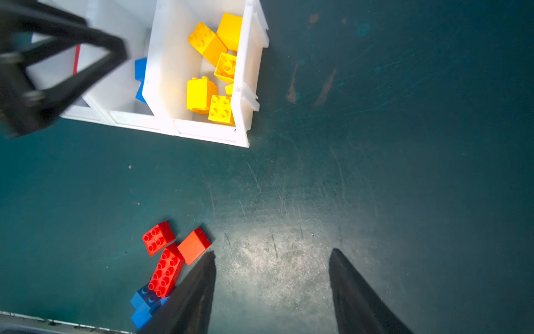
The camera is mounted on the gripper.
Which vertical image direction should the gripper follow to keep its distance from the blue brick @ 145,301?
1. up 2. down
-> 1
From the camera's view, is my hand to the right of the red lego @ 158,237?
1. Yes 2. No
-> 1
Considering only the image, should the blue brick @ 145,301 be slid left or right to align with the gripper?
1. left 2. right
-> 2
